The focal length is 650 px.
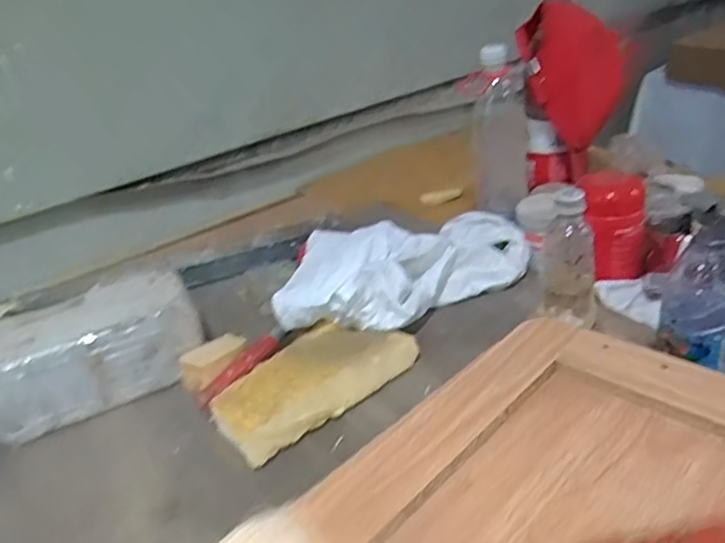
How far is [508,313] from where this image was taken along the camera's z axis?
764 mm

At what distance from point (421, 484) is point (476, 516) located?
0.133 ft

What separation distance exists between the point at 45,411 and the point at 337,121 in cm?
75.4

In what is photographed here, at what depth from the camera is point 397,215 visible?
1.14 meters

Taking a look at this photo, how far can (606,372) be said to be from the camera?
1.572ft

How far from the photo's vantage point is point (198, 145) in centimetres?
115.6

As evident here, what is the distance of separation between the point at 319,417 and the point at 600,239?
383mm

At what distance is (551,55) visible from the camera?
0.84 meters

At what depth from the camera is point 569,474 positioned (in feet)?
1.39

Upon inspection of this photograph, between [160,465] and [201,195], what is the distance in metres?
0.65

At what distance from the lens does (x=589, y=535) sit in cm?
37.6

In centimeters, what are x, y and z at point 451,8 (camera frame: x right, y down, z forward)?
(20.0, -58.5, 143.0)

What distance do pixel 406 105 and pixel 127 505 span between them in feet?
3.05

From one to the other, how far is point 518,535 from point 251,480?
0.992 ft

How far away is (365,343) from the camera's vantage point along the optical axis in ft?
2.31

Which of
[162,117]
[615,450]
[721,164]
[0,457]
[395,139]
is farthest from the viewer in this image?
[721,164]

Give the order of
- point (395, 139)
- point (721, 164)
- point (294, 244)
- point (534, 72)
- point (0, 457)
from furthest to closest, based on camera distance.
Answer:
point (721, 164), point (395, 139), point (294, 244), point (534, 72), point (0, 457)

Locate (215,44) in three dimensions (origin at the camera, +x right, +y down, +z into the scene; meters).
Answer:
(-0.250, -0.387, 1.120)

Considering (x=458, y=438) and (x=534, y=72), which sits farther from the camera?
(x=534, y=72)

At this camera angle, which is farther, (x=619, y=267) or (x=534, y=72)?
(x=534, y=72)

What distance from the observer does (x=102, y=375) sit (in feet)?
2.33

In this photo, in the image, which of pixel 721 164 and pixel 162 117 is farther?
pixel 721 164

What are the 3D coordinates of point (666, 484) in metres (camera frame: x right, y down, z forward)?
(0.192, 0.135, 0.398)
